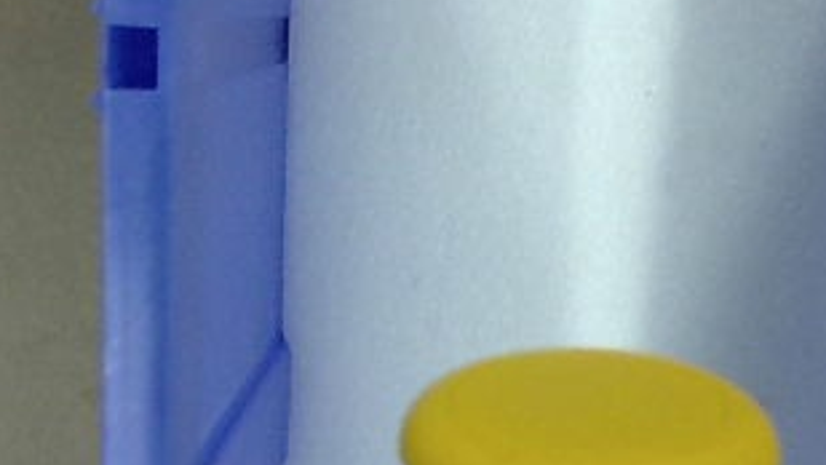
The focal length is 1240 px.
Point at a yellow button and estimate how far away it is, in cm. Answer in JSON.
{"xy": [586, 455], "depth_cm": 13.5}
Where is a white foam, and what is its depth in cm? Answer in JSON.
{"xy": [634, 86], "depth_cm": 30.9}
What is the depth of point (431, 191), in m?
0.31
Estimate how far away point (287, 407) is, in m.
0.32
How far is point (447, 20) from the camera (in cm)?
30.7
